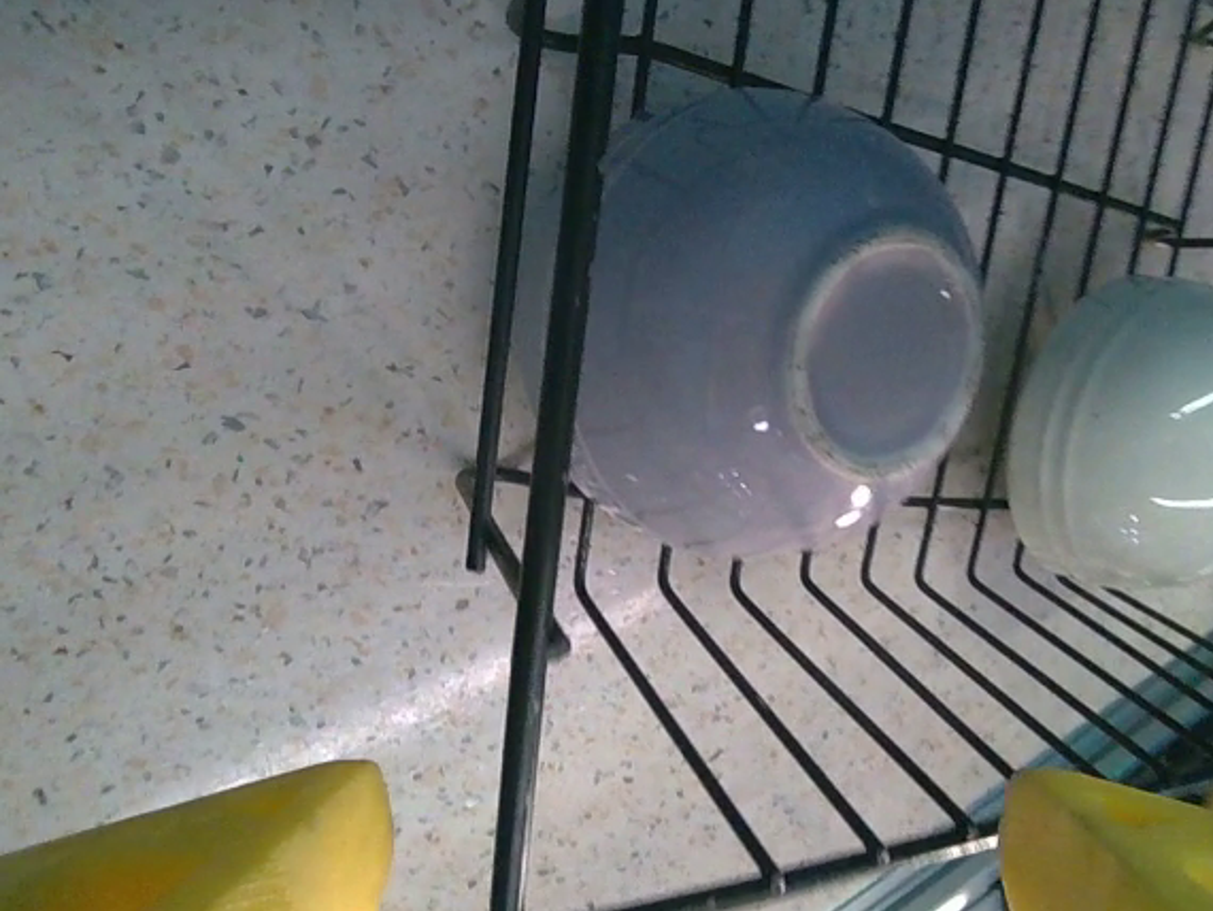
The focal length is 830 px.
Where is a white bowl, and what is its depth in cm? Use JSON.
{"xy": [1150, 433], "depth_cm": 25.5}
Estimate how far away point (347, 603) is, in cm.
21.5
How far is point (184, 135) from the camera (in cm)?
17.5
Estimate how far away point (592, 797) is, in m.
0.267
